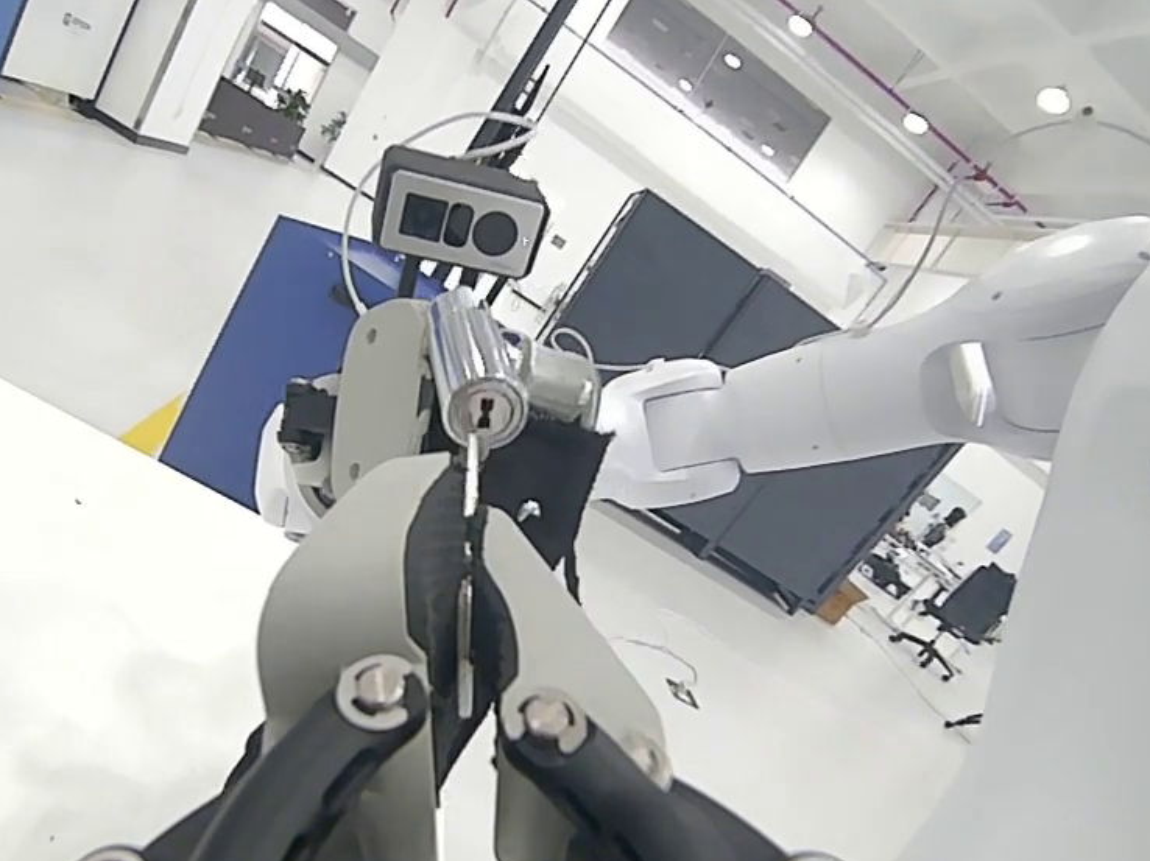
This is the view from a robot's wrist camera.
Prompt: Tell me the width of the chrome lock cylinder near (x=483, y=372) in the real world. (in centimetres)
Response: 1.8 centimeters

Prompt: Tell me how far into the scene the chrome lock cylinder near (x=483, y=372) sits, measured from the camera. (in centimetres)
Response: 16.6 centimeters

